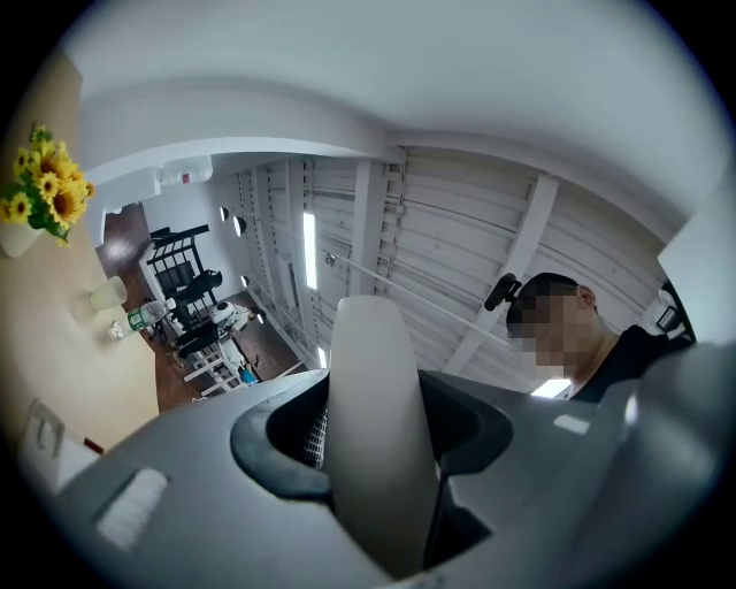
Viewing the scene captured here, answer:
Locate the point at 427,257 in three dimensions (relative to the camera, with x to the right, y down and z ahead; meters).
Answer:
(0.671, -0.384, 1.977)

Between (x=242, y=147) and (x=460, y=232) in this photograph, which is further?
(x=460, y=232)

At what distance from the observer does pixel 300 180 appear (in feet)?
9.270

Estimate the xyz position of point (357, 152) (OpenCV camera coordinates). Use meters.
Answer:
(-0.107, -1.112, 1.193)

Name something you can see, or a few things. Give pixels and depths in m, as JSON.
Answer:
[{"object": "handset", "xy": [370, 391], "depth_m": 0.094}]

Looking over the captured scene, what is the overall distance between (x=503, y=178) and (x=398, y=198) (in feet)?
3.680

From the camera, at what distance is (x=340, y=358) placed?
0.102 m

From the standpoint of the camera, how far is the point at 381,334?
11.0 centimetres

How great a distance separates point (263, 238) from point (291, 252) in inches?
53.53

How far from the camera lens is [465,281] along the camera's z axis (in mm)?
1780

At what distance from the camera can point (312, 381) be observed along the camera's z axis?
8.8 centimetres

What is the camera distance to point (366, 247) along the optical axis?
83.14 inches

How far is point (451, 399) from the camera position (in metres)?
0.073

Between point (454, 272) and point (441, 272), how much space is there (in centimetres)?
16.4

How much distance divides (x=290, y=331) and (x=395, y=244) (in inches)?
187.54

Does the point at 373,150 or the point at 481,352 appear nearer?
the point at 373,150

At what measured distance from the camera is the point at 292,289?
4424 millimetres

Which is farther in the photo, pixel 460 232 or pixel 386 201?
pixel 386 201
